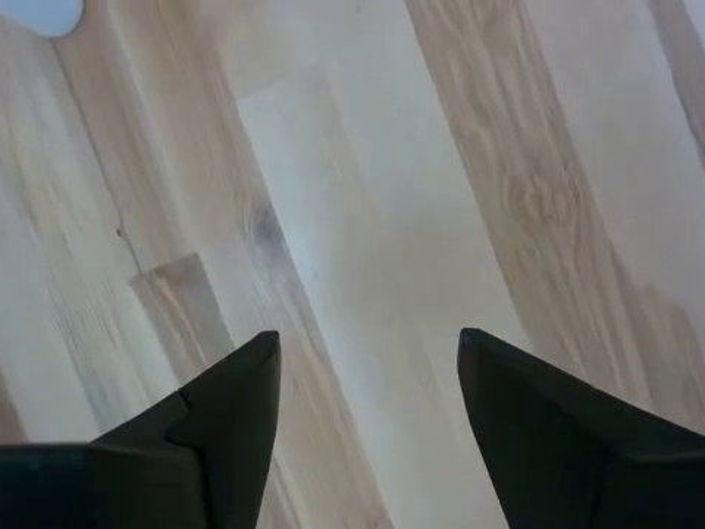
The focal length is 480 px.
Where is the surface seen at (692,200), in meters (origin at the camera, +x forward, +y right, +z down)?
(0.206, 0.142, -0.027)

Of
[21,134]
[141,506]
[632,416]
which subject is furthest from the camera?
[21,134]

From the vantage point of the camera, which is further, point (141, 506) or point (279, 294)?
point (279, 294)

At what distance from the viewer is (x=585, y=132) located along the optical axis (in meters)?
0.208

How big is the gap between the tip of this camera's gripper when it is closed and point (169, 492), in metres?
0.065

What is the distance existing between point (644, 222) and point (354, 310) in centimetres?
13.0

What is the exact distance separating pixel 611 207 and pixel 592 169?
0.060ft

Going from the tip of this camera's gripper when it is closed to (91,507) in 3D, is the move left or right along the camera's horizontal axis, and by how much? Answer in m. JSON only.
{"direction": "left", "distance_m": 0.024}

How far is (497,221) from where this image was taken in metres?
0.214

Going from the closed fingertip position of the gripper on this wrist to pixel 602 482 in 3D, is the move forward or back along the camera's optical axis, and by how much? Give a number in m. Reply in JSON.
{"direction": "back", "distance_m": 0.050}

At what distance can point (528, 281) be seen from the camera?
0.214 meters

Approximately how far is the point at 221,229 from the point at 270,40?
0.297 feet

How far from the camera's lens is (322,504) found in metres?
0.231

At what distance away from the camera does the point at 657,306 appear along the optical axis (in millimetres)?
210

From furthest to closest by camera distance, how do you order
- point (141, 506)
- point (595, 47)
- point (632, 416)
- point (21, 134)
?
point (21, 134)
point (595, 47)
point (632, 416)
point (141, 506)

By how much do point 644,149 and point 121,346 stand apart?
25.8cm

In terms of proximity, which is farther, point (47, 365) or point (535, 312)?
point (47, 365)

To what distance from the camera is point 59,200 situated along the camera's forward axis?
233 millimetres

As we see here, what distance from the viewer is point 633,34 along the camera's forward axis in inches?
7.99

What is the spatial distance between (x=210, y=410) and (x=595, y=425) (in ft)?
0.171

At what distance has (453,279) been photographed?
21.7 centimetres

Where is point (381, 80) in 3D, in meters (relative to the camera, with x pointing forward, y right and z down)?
(0.214, 0.012, -0.082)

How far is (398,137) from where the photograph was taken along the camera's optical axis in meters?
0.215

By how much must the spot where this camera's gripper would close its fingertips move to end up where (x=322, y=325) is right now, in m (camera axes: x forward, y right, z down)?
(0.115, -0.018, 0.009)

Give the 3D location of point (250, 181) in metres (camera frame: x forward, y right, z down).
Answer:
(0.223, -0.048, -0.039)

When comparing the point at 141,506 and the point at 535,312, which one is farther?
the point at 535,312

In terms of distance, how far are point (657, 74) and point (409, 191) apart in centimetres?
11.1
